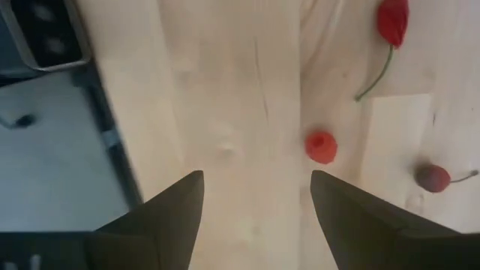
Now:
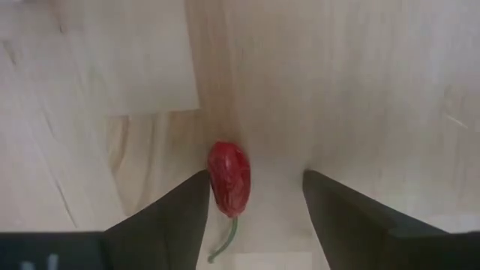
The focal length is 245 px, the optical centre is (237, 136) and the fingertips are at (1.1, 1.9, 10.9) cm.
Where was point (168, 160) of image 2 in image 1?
[344, 15]
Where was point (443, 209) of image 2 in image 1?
out of view
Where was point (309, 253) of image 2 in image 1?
[429, 95]
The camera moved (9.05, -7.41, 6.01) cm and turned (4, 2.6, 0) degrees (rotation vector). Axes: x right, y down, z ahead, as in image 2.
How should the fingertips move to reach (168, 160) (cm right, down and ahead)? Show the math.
Same point in image 1: (344, 15)
Lens distortion: small
With the camera's turn undone = (344, 15) rotated by (-4, -2.6, 0) degrees = (328, 38)
Parallax in x = 328 - 168 = 160 px
Pixels from centre = 328 - 237 = 91 px
Depth = (focal length · move right - pixels from centre · move ahead) / parallax = (245 · 9.05 - 91 · 6.01) / 160 = (2217.25 - 546.91) / 160 = 1670.34 / 160 = 10.4 cm
Right of the camera = (x - centre x) · depth / focal length = (168 - 237) · 10.4 / 245 = -2.9 cm
Down from the camera = (y - centre y) · depth / focal length = (160 - 136) · 10.4 / 245 = 1.0 cm
Offset = (right, down, depth) - fingertips = (-2.9, 1.0, 10.4) - (1.1, 1.9, 10.9) = (-4.0, -0.9, -0.5) cm
Between the fingers? maybe
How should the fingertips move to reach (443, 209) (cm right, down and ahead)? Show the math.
Same point in image 1: out of view, so can't triangulate
Estimated depth ≈ 10.7 cm
Right of the camera = (x - centre x) · depth / focal length = (443 - 237) · 10.7 / 245 = 9.0 cm
Down from the camera = (y - centre y) · depth / focal length = (209 - 136) · 10.7 / 245 = 3.2 cm
Offset = (right, down, depth) - fingertips = (9.0, 3.2, 10.7) - (1.1, 1.9, 10.9) = (7.9, 1.3, -0.2) cm
Between the fingers? no
